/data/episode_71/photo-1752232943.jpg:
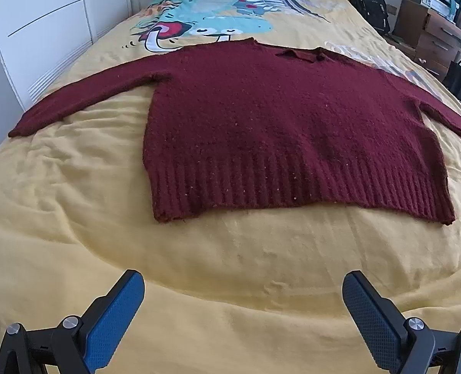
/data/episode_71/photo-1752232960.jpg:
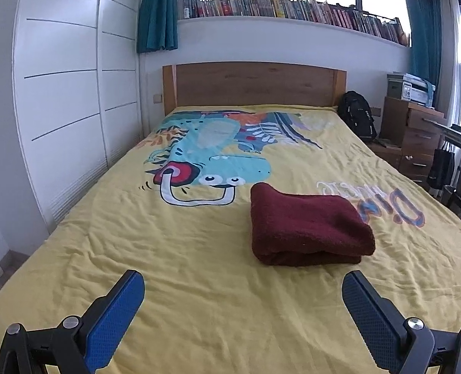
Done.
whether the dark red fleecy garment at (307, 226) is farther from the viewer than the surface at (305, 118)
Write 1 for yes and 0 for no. 0
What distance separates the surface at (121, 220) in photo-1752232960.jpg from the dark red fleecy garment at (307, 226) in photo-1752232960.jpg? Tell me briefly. Around 0.467m.
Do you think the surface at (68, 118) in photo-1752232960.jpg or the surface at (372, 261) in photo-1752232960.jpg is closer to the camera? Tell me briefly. Closer: the surface at (372, 261) in photo-1752232960.jpg
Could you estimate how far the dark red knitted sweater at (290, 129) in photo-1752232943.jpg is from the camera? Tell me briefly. Maybe 0.300m.
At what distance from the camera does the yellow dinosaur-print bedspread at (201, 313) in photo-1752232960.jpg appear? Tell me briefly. I'd estimate 0.343m.
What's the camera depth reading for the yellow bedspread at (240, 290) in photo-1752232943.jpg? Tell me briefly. I'd estimate 0.202m.
